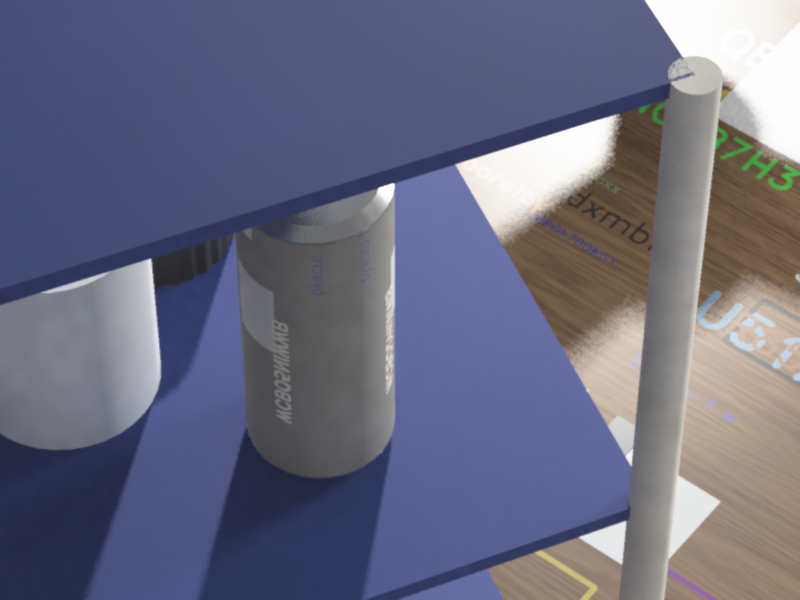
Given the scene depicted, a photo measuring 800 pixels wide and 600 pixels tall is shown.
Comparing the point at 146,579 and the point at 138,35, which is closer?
the point at 138,35

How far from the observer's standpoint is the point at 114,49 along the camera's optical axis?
0.949m

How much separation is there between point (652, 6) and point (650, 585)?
515 millimetres

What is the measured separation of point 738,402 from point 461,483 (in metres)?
0.333

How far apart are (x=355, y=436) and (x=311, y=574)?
50 millimetres

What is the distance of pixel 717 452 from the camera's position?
139.9 cm

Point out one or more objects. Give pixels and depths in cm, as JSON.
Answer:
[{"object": "can", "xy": [320, 335], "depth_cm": 104.7}]

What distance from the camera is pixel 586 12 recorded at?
0.959 meters

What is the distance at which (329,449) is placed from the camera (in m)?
1.095

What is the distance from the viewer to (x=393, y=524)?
110.0cm

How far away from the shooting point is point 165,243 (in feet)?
2.959

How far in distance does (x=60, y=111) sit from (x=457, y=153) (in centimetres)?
11.9

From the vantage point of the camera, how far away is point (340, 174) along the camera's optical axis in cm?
91.6

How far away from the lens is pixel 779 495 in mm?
1383

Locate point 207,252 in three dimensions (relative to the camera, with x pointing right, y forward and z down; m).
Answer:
(-0.072, 1.167, -0.018)

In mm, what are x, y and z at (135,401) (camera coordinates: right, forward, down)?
(-95, 1121, 36)

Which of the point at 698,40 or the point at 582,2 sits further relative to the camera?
the point at 698,40
